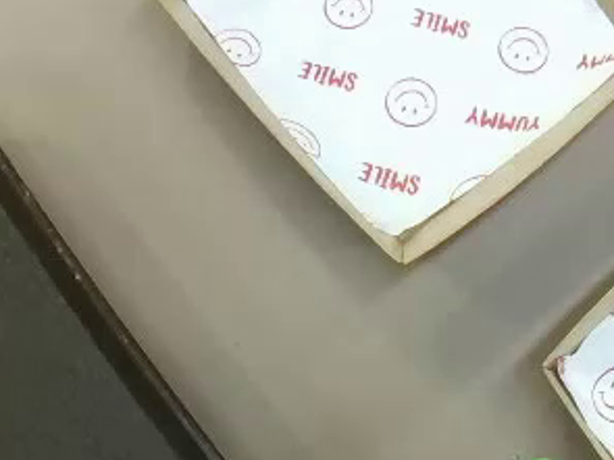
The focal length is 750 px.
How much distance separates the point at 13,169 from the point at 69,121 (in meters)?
0.031

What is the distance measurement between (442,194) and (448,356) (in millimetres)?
54

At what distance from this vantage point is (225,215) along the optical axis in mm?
256

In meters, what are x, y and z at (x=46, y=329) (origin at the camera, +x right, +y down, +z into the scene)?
(-0.091, 0.035, 0.252)

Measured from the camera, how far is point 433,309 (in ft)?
0.797

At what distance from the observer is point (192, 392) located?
246mm

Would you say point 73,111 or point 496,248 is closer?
point 496,248

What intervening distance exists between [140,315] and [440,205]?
0.355 ft

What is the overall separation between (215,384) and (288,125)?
0.300 ft

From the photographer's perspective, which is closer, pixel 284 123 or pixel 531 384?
pixel 531 384

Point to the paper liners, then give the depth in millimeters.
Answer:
(427, 19), 261 millimeters

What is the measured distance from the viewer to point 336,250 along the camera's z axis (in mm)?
250

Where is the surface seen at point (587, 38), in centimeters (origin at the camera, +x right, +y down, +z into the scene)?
(10.1, -6.9, 25.4)

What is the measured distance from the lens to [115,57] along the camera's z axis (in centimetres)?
27.2

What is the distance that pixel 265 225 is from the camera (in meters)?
0.254

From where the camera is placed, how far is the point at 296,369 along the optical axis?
244 millimetres

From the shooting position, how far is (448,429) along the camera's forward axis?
0.772 feet
